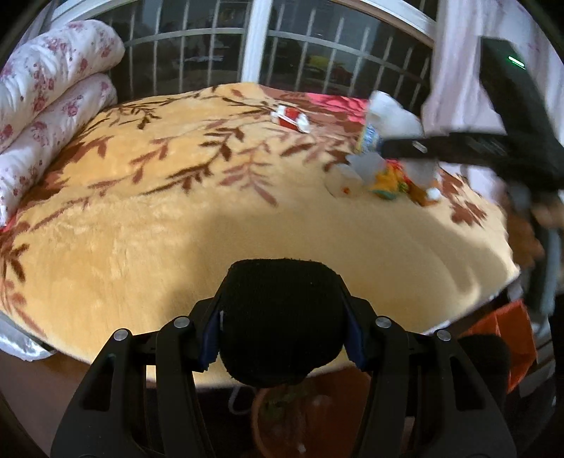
### The surface at (425,143) or the surface at (424,243): which one is nearer the camera?
Looking at the surface at (425,143) and the surface at (424,243), the camera sits closer to the surface at (425,143).

### Please tell me the depth of the surface at (407,308) as seen from the camera.
The picture puts the surface at (407,308) at a depth of 0.161 metres.

### If you measured from the camera, would the surface at (203,242) or the surface at (299,175) be closer?
Looking at the surface at (203,242) and the surface at (299,175), what sits nearer the lens is the surface at (203,242).

### Judging by depth only, is the surface at (322,104) nearer to the viewer than the surface at (307,272)? Reply YES or NO.
NO

### Estimate, in the real 3D scene, the distance from the surface at (322,104) to the surface at (407,308).
The real-world distance between the surface at (322,104) and the surface at (407,308) is approximately 0.612 metres.

